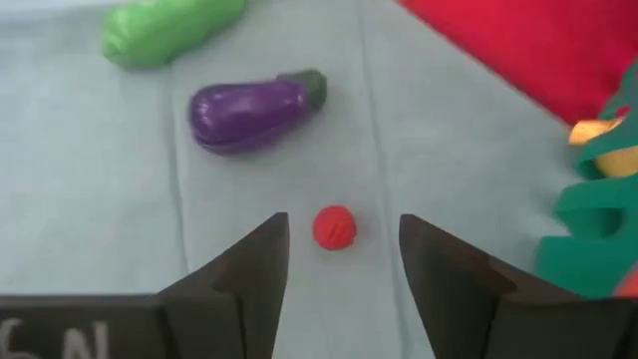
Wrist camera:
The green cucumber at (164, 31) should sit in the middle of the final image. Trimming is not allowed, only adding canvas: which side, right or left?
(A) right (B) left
(B) left
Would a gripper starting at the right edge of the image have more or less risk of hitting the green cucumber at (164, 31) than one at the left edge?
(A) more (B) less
(B) less
